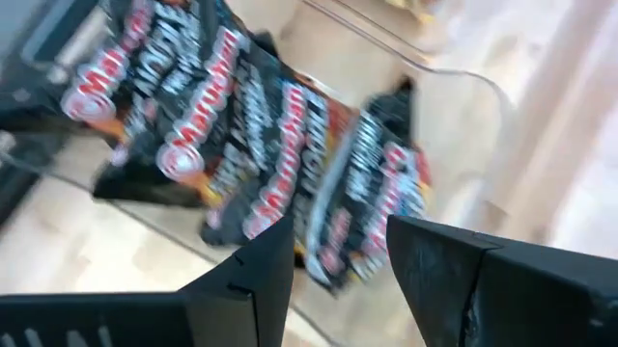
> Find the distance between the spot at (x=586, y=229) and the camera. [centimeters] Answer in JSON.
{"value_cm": 28}
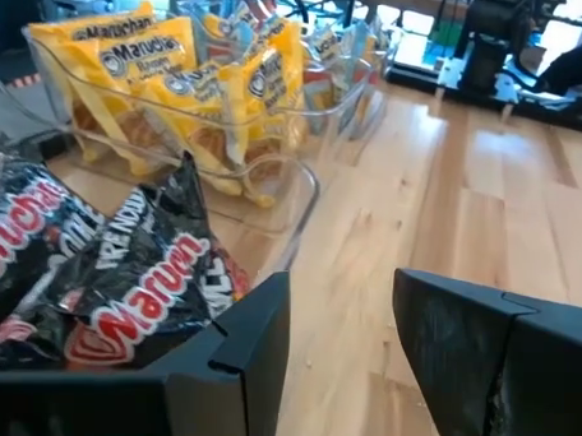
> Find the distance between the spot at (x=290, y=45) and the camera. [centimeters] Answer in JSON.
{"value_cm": 39}
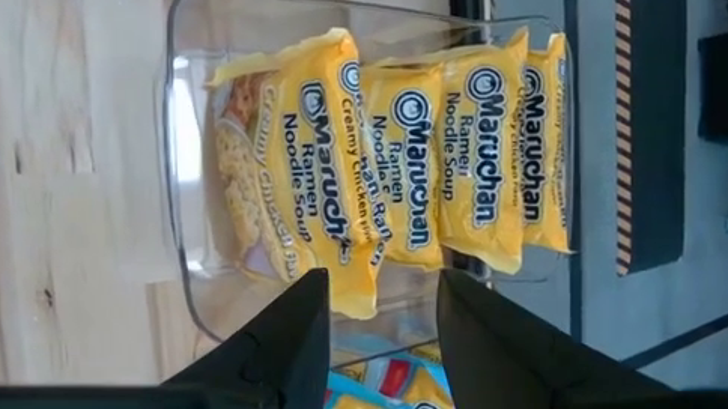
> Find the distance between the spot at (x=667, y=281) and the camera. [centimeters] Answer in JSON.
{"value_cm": 232}
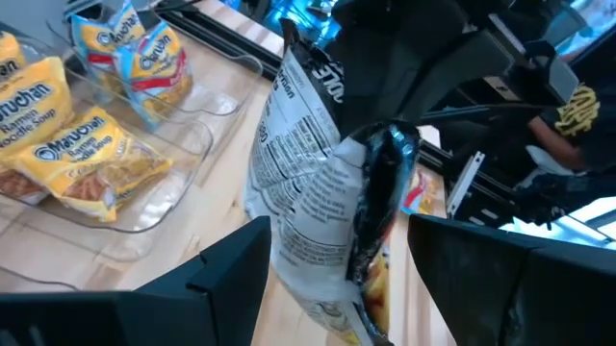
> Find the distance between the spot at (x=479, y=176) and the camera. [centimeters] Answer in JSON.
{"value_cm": 85}
